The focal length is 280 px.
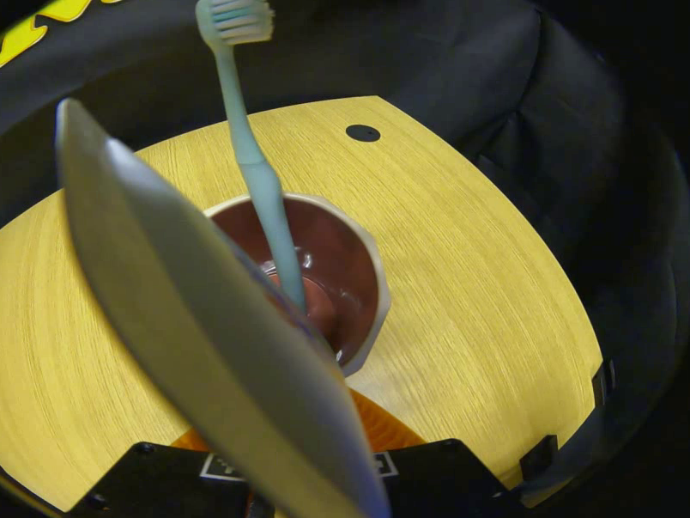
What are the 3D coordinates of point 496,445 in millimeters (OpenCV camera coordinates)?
(199, 244, 218)

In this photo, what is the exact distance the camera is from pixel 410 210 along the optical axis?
354 millimetres

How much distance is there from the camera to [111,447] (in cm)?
14.2

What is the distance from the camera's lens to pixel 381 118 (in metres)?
0.433

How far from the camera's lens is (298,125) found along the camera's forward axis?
0.387m

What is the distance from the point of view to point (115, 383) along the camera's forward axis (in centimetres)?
18.3

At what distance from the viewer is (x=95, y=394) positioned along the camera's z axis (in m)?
0.169

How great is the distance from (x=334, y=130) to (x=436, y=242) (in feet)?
0.828

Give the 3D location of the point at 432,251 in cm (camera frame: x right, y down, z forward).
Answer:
(11.0, -1.2, 33.0)

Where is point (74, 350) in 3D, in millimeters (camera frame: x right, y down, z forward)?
(-309, 120, 182)

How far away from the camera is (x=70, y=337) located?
0.614 ft

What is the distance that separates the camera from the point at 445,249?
13.16 inches

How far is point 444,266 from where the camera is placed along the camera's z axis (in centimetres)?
32.1
